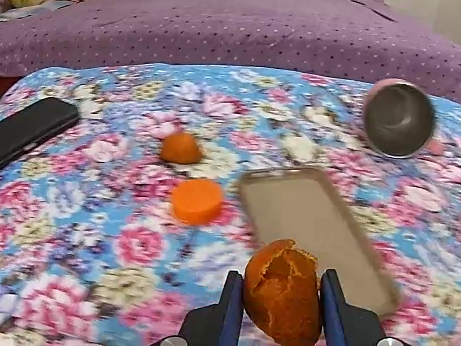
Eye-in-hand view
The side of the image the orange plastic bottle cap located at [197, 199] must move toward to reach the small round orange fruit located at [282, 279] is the right.
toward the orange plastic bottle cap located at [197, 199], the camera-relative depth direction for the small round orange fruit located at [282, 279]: farther
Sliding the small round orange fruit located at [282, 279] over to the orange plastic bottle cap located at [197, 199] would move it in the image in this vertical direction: up.
